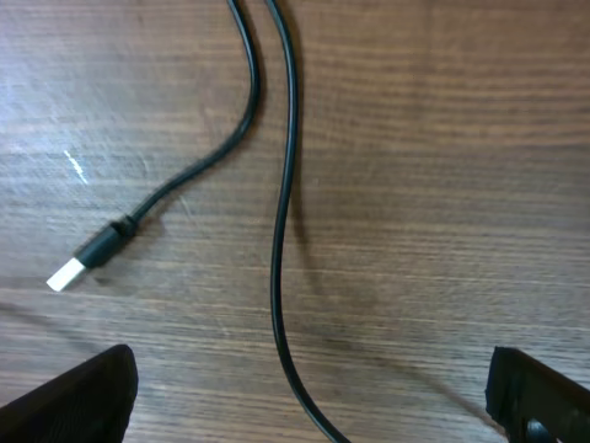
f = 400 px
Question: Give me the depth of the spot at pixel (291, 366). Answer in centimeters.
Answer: Approximately 14.8 centimeters.

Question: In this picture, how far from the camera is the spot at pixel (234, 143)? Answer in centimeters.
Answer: Roughly 14.2 centimeters.

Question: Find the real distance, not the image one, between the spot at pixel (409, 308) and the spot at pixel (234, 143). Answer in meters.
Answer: ~0.087 meters

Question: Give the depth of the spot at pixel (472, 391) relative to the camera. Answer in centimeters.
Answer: Estimated at 14.4 centimeters.

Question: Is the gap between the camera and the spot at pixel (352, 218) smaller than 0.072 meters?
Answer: no

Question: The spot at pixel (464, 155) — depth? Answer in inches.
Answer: It's about 5.4 inches away.

